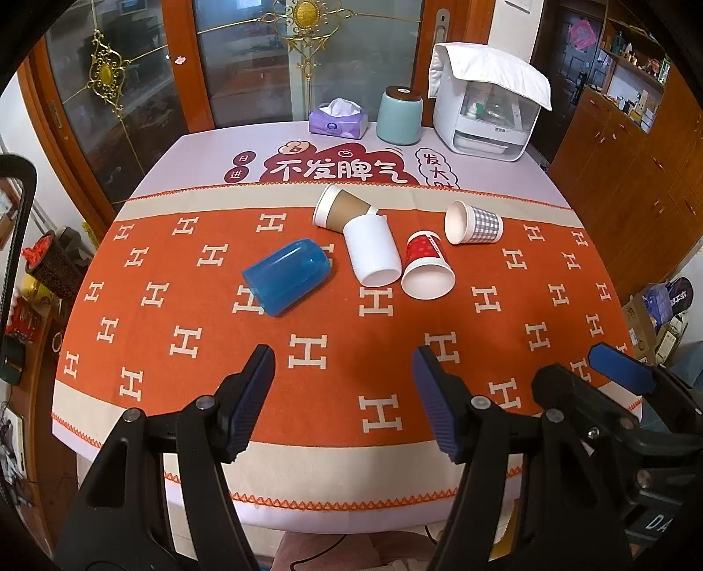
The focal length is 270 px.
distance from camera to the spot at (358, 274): 36 cm
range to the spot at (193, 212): 46 cm
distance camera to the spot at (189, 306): 35 cm
